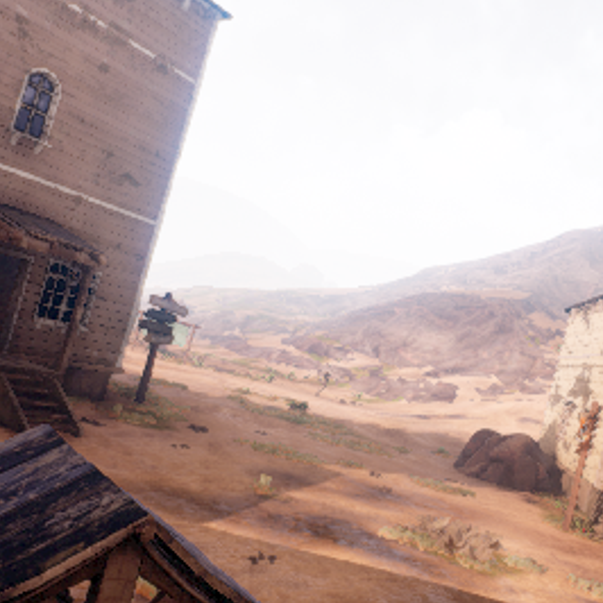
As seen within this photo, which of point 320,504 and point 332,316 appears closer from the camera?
point 320,504

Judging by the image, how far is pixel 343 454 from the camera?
865 inches

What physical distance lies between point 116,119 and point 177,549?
1792 cm

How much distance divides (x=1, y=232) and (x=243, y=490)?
22.6 feet

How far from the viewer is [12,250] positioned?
1793 centimetres

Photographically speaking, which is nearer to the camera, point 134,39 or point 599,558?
point 599,558

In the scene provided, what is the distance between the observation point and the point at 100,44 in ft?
61.6

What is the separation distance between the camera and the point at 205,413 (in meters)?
23.1

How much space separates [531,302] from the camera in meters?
61.3

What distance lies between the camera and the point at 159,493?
12542 millimetres

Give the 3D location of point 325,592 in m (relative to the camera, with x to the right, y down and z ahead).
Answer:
(0.35, 3.68, 9.09)

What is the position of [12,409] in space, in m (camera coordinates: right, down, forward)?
(-5.29, 2.10, 15.09)

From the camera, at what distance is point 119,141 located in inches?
770

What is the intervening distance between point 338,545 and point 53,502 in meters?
9.13

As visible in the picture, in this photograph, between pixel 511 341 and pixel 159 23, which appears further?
pixel 511 341

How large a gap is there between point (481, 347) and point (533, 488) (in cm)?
3168

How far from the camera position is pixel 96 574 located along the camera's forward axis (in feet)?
8.98

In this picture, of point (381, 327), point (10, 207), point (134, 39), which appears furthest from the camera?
point (381, 327)

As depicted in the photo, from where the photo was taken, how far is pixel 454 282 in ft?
240

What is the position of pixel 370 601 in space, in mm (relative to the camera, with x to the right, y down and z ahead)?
(914, 3825, 9052)

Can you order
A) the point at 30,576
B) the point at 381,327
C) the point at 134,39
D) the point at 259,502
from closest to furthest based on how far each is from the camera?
the point at 30,576
the point at 259,502
the point at 134,39
the point at 381,327

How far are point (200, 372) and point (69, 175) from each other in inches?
814

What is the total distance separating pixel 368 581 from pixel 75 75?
45.3 feet
